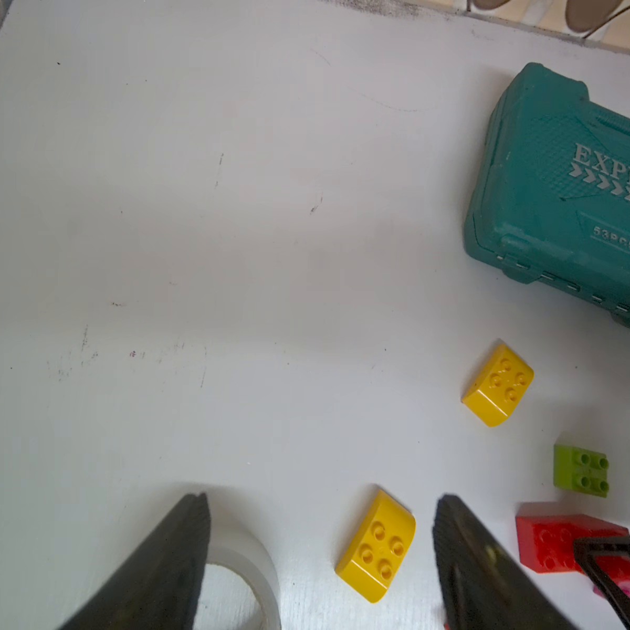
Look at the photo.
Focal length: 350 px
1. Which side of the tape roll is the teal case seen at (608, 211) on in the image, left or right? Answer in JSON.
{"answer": "right"}
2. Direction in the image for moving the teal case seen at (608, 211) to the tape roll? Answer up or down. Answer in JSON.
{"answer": "down"}
